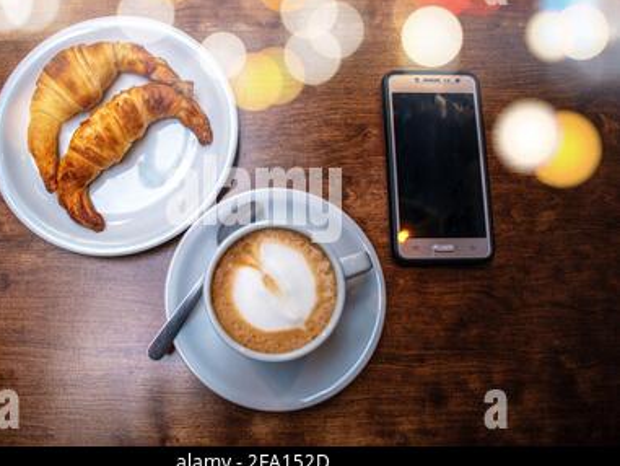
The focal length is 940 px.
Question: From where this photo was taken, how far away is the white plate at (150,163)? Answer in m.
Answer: Approx. 0.736 m

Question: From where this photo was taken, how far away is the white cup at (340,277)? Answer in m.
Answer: Approx. 0.666 m

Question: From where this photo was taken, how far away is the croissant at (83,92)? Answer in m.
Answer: Approx. 0.721 m

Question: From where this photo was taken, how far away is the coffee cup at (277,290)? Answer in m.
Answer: Approx. 0.673 m

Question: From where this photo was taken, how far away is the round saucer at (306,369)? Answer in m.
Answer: Approx. 0.699 m

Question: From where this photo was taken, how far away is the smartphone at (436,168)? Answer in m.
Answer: Approx. 0.729 m

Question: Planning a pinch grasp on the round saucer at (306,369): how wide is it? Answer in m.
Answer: Approx. 0.167 m

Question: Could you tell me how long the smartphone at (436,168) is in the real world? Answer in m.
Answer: Approx. 0.147 m

